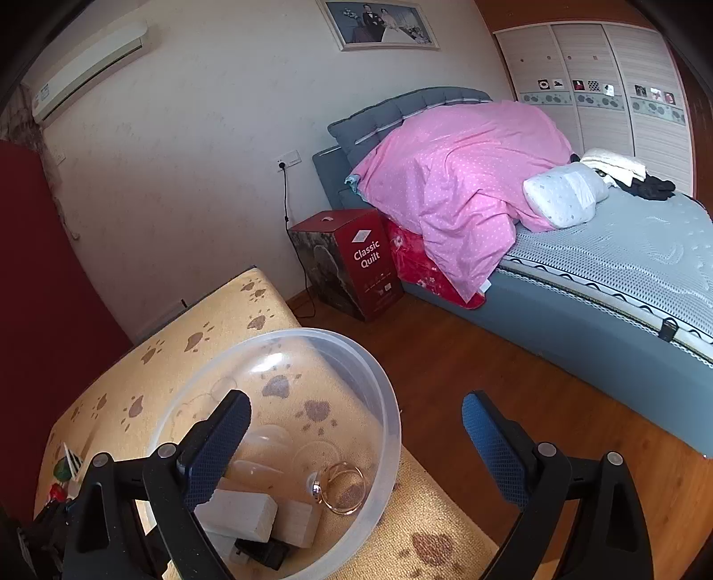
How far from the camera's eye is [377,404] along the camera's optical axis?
0.17 metres

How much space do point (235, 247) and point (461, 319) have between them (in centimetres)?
127.9

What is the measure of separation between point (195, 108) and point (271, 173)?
65.1cm

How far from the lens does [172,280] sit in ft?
4.32

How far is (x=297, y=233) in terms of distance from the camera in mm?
1412

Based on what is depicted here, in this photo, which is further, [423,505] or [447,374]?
[447,374]

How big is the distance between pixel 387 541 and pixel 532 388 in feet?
3.07

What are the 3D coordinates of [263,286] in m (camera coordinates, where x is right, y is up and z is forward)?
(-0.157, 0.048, 0.435)

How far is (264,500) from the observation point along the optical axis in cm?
12.8

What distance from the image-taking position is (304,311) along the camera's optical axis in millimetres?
1680

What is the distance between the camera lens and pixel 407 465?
6.06 inches

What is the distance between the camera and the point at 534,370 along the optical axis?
865 mm

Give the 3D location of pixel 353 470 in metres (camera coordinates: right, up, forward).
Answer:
(-0.003, -0.102, 0.161)

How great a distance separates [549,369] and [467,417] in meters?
1.01

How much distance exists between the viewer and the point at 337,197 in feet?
5.14

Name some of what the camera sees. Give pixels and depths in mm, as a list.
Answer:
- bowl (285, 353): 270 mm
- wooden floor (468, 357): 1032 mm

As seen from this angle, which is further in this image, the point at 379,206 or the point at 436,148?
the point at 379,206
